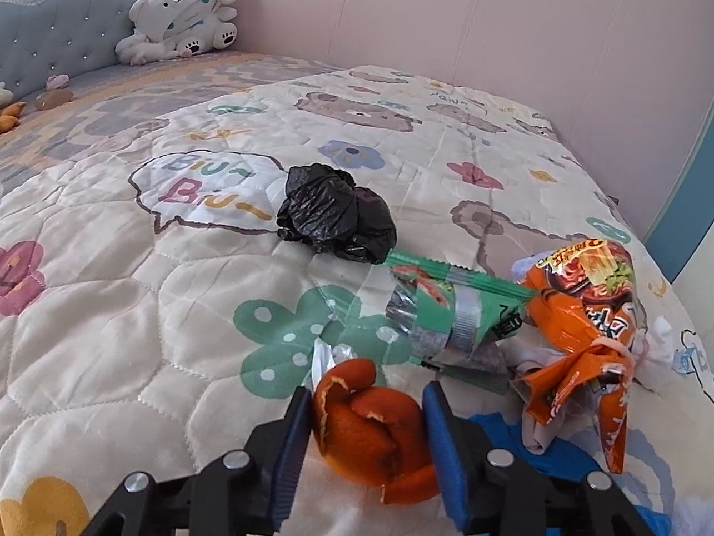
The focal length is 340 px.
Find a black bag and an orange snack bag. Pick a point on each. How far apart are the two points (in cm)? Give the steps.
Black bag: at (327, 212), depth ≈ 20.4 cm
Orange snack bag: at (587, 309), depth ≈ 15.7 cm
Difference in the image plane ≈ 15.5 cm
Depth difference = 20.4 - 15.7 = 4.7 cm
Distance = √(difference in the image plane² + depth difference²) = √(15.5² + 4.7²) = 16.2 cm
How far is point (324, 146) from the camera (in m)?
0.376
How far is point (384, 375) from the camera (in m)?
0.165
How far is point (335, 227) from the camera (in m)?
0.205
